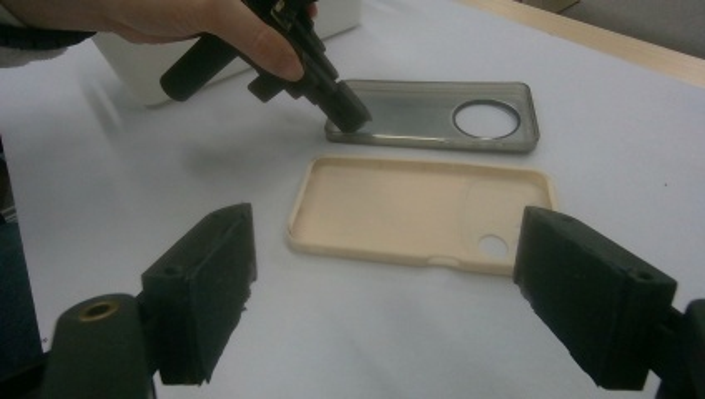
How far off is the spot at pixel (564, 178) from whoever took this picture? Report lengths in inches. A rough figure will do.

About 10 in.

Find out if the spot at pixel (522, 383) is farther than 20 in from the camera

Nope.

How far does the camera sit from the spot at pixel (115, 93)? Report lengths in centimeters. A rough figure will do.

About 36 cm.

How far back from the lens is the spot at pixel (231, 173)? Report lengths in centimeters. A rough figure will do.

About 28 cm.

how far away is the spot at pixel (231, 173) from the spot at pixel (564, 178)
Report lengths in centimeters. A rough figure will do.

About 24 cm.

